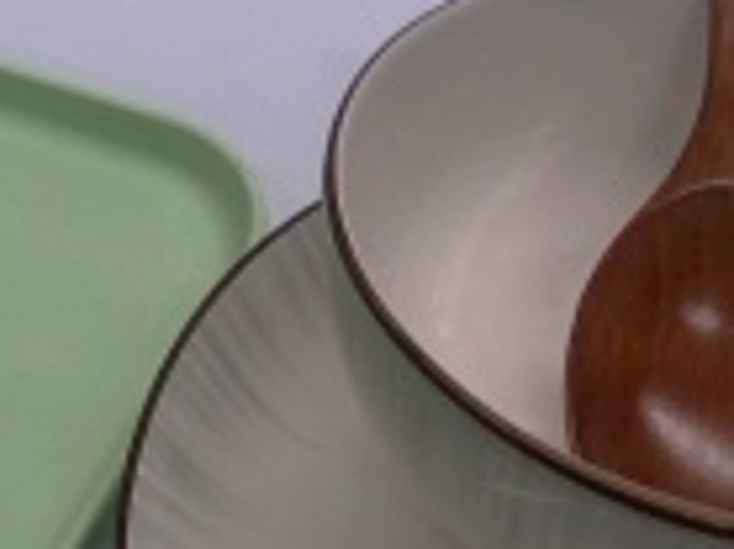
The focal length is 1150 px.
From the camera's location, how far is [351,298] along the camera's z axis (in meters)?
0.150

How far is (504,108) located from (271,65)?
104 mm

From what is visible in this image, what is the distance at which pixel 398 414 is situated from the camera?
0.492ft

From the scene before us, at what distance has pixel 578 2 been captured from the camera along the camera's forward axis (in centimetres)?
20.4

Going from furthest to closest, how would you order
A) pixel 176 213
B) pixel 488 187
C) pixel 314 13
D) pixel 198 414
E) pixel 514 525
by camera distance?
1. pixel 314 13
2. pixel 176 213
3. pixel 488 187
4. pixel 198 414
5. pixel 514 525

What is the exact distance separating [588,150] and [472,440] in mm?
91

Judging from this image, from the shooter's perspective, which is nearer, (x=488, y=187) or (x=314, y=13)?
(x=488, y=187)

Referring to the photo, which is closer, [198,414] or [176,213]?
[198,414]

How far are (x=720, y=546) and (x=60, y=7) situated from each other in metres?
0.236

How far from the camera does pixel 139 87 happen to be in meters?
0.283

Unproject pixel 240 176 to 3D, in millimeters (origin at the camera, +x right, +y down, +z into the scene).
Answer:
(-27, -21, 243)

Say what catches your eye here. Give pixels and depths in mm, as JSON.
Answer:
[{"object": "bowl", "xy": [504, 197], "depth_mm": 209}]

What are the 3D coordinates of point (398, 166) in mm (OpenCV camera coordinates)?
(5, -17, 188)

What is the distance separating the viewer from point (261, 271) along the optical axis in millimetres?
204

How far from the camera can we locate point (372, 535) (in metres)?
0.195

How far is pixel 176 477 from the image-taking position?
17.9 centimetres

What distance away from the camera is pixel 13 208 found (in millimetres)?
247

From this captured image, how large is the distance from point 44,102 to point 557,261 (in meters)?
0.127
